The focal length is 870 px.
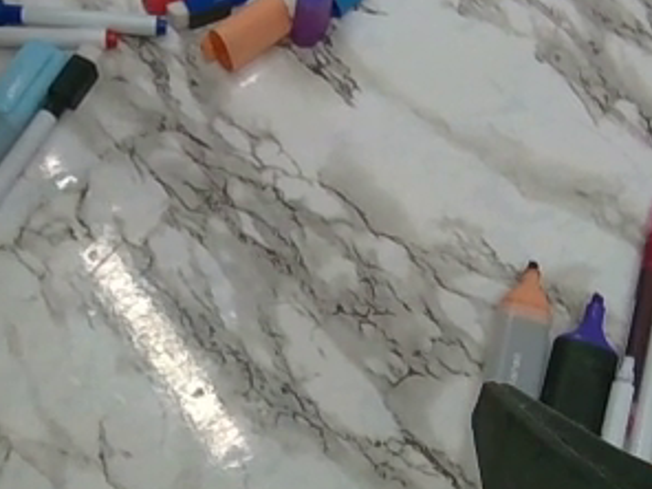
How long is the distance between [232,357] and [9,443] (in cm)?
9.9

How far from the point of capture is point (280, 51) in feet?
1.434

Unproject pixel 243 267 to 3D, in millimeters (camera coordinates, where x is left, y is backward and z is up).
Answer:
(38, -387, -11)

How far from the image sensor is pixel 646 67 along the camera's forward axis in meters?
0.456

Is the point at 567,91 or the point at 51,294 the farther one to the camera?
the point at 567,91

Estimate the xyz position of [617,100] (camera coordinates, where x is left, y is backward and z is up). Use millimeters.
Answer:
(-144, -446, 71)

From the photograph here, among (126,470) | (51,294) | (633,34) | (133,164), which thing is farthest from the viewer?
(633,34)

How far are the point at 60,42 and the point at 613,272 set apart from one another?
0.930 ft

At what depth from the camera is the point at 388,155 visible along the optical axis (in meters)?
0.419

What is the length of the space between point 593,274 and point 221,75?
0.656 ft

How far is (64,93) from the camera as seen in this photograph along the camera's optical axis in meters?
0.402

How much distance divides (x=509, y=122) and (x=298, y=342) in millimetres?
155

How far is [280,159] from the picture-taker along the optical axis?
1.351 ft

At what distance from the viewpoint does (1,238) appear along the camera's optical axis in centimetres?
38.1

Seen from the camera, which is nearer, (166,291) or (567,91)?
(166,291)

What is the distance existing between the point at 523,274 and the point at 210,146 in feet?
0.512

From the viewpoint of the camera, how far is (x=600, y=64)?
17.88 inches

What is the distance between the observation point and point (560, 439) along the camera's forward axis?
0.115 m

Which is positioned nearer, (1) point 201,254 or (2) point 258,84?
(1) point 201,254

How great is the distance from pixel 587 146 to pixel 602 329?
99mm

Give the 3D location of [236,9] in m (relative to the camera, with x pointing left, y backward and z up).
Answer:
(0.046, -0.441, 0.118)

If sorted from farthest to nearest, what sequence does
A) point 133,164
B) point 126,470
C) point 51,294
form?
point 133,164 > point 51,294 > point 126,470

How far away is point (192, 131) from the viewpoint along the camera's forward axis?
41.3 centimetres
